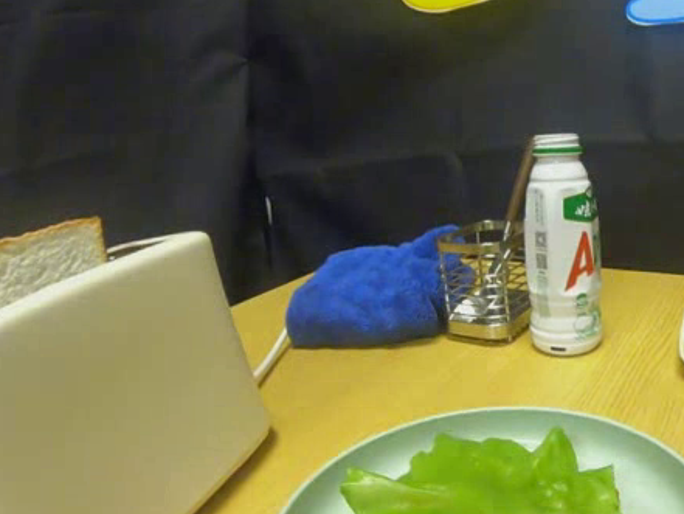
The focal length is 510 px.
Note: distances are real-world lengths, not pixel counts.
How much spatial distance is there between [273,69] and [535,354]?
0.862 meters

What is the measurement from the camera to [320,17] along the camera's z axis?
34.14 inches

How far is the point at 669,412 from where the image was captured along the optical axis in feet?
0.862

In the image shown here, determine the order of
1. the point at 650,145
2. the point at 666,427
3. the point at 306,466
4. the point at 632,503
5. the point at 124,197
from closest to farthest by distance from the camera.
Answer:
1. the point at 632,503
2. the point at 666,427
3. the point at 306,466
4. the point at 650,145
5. the point at 124,197

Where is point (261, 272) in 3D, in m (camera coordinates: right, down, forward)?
(-0.185, 0.034, 1.152)

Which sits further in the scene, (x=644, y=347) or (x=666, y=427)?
(x=644, y=347)

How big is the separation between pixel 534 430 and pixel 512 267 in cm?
22.2

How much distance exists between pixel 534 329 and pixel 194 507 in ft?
1.028

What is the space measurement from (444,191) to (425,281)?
31.9 centimetres

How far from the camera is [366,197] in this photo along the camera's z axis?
2.891 ft

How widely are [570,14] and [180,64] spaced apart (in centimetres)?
76.0

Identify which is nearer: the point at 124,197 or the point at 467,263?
the point at 467,263

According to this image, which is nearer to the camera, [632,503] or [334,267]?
[632,503]

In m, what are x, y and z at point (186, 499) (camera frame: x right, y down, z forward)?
(-0.105, 0.152, 0.262)

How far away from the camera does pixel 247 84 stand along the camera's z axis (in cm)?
106.6

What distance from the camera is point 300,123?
0.964 meters

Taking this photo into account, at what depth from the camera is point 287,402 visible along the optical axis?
411 mm

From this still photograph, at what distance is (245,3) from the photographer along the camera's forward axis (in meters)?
1.018

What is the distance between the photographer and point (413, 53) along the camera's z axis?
73.6 cm

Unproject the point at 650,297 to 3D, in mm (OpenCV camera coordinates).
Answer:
(322, 42, 463)

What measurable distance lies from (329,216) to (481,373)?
625 mm

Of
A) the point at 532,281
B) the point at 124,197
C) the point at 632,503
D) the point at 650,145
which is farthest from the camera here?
the point at 124,197

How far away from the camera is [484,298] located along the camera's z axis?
17.07 inches
